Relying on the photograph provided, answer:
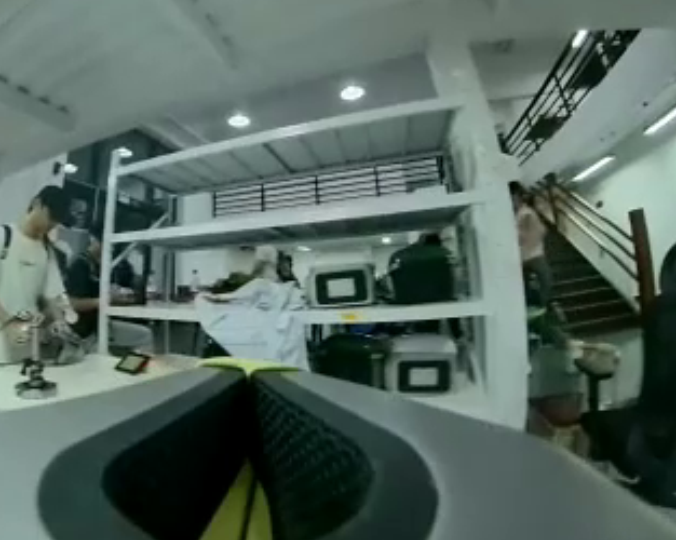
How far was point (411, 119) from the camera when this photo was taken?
1.416 metres

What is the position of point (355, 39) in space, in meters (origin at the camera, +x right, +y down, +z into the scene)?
(0.186, -1.497, 1.875)

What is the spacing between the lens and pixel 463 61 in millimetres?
1729

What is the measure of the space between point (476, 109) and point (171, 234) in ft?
5.901

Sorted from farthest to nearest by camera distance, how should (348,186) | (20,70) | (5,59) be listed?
(348,186), (20,70), (5,59)

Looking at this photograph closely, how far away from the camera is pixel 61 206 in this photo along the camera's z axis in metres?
1.165

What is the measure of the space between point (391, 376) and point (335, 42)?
2.034 m

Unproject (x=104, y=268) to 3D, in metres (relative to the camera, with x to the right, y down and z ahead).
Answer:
(-1.283, 0.038, 1.537)

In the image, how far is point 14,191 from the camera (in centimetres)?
305.7

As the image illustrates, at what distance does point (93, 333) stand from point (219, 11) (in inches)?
90.90

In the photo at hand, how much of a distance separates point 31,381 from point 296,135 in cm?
147.0

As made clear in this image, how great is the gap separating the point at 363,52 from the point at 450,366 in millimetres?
1874

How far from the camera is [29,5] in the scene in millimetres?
995

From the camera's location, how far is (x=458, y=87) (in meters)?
1.735

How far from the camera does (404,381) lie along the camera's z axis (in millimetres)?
1494

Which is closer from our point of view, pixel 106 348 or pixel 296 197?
pixel 106 348

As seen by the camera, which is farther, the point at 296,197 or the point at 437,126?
the point at 296,197

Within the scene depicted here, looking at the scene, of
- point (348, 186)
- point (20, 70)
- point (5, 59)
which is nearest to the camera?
point (5, 59)

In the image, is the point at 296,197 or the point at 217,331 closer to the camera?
the point at 217,331

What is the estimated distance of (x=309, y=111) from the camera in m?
6.653

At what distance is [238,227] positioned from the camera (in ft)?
4.849

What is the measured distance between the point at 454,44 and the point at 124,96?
8.662ft

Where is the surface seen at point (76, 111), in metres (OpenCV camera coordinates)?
(-2.475, -1.487, 2.243)
